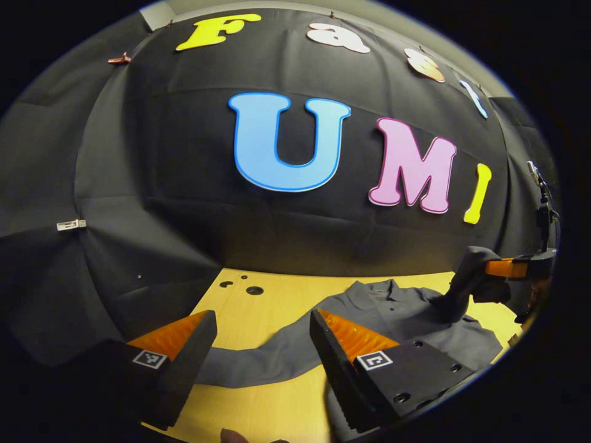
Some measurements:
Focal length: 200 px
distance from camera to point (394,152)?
51.2 cm.
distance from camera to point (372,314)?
48.2 cm.
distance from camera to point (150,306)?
46.2 cm.
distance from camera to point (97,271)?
33.5 cm.
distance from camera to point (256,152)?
47.5 cm.
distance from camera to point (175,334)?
8.4 cm.
